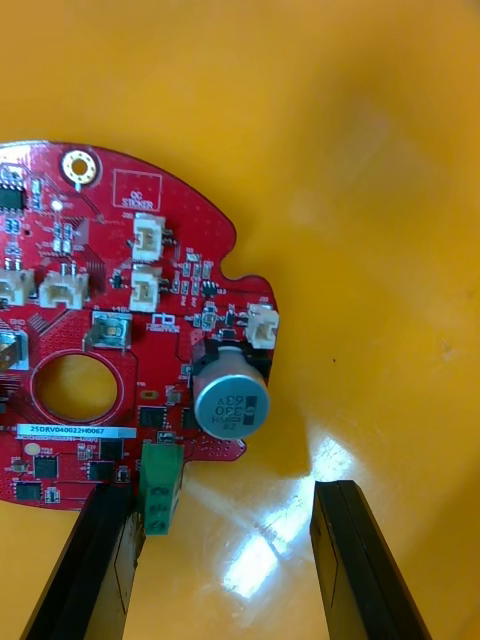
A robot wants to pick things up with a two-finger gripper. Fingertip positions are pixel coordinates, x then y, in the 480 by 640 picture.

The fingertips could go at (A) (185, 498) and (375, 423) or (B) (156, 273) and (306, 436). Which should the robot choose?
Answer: B

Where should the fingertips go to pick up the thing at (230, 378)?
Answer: [[154, 267], [284, 459]]

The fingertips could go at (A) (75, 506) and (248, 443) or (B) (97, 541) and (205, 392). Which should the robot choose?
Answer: A

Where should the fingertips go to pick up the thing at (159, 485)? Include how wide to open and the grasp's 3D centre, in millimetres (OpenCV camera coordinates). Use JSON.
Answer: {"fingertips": [[95, 468], [215, 484]], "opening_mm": 31, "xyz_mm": [-18, 42, 99]}

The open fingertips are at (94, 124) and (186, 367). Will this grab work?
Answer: No

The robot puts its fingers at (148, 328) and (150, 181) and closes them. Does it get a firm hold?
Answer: Yes

